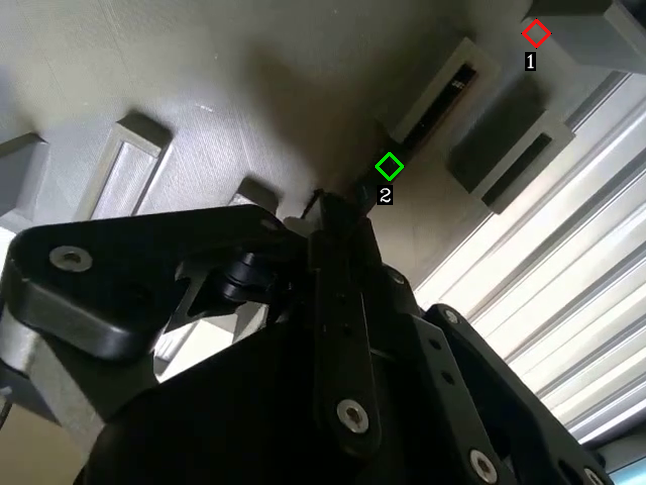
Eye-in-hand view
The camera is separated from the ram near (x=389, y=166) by 5 in.
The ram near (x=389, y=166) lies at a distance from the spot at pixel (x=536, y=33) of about 3 in.
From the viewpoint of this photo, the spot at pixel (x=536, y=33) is 5 in away.
